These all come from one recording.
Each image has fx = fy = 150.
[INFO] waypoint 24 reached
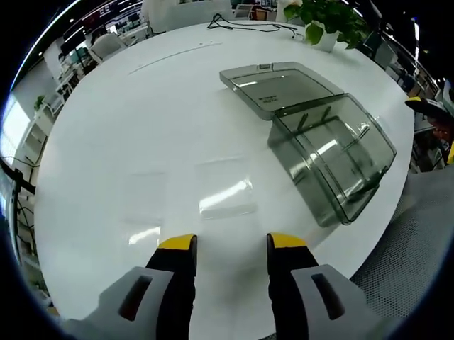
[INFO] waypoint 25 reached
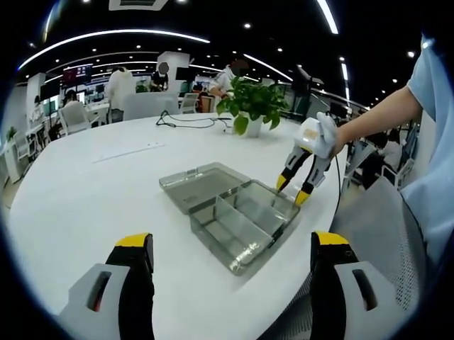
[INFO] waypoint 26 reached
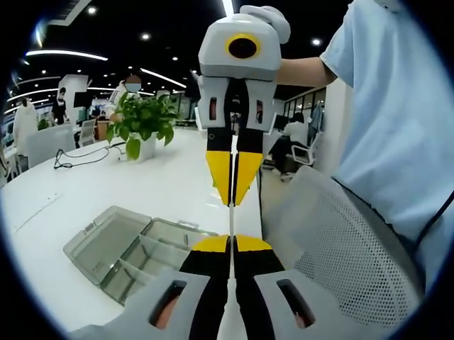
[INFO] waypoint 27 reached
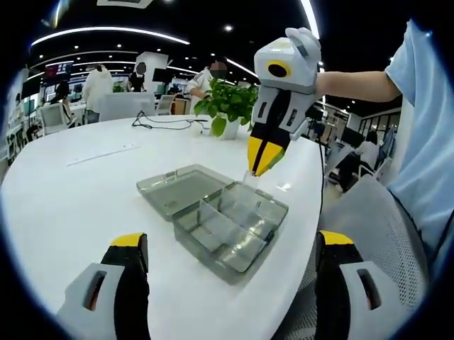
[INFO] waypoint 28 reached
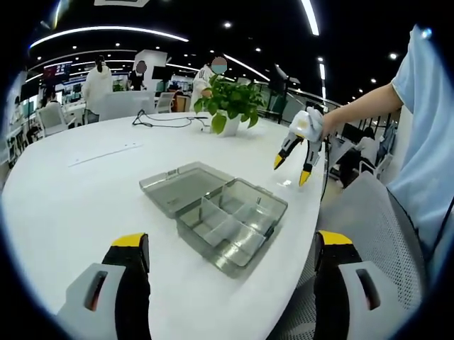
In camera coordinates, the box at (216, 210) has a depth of 0.21m.
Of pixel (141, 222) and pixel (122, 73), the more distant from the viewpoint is pixel (122, 73).
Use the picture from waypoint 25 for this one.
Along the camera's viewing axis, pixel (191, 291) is 0.14m out.
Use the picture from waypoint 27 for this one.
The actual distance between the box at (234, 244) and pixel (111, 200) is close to 0.24m.
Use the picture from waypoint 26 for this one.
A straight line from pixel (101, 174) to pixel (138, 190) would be 0.22m long.
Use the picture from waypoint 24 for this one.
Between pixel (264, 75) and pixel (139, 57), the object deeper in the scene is pixel (139, 57).
